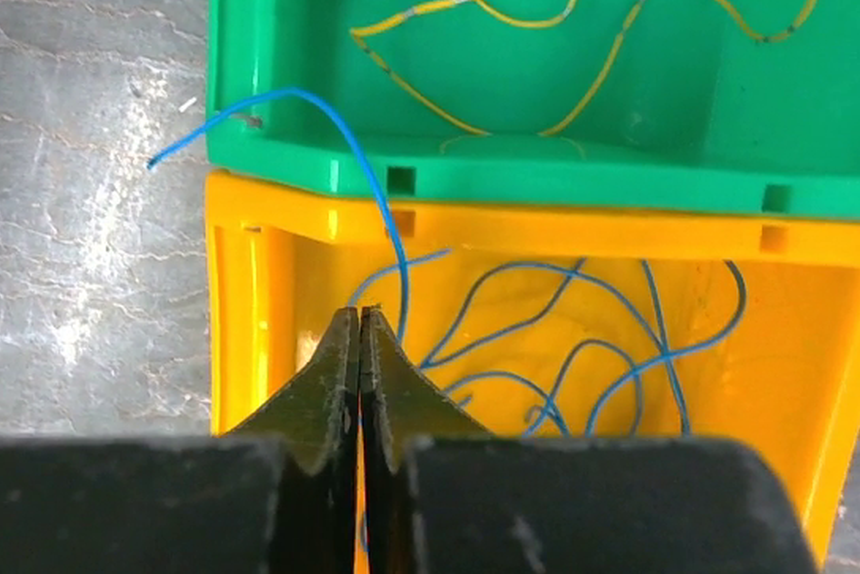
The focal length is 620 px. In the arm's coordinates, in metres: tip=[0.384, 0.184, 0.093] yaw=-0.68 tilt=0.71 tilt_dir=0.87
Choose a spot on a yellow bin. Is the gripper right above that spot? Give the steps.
Yellow bin: at (786, 383)
Where the gripper would land: (355, 264)
Gap right in the picture ≈ 0.119 m
Gap up in the picture ≈ -0.023 m
Picture right, in the arm's axes = (cos(yaw), sin(yaw)) = (cos(-0.68), sin(-0.68)) = (0.778, -0.629)
Picture up, in the arm's axes = (-sin(yaw), cos(yaw)) = (0.629, 0.778)
Move = gap right × picture right + gap up × picture up = 0.119 × (0.778, -0.629) + (-0.023) × (0.629, 0.778) = (0.078, -0.093) m
New position = tip + move = (0.384, 0.184) + (0.078, -0.093) = (0.462, 0.091) m
Distance to move = √(0.078² + (-0.093)²) = 0.121 m
Lined up (within 0.02 m)? 0.121 ≥ 0.02, so no
